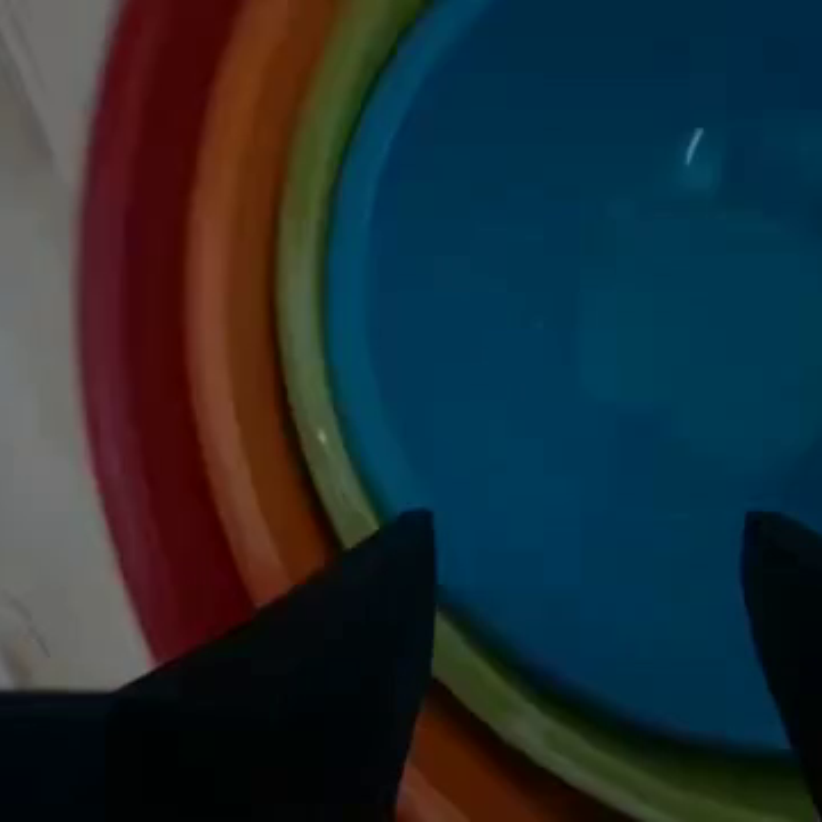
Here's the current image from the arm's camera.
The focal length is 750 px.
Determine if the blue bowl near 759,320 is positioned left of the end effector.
no

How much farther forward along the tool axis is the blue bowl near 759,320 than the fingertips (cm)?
6.2

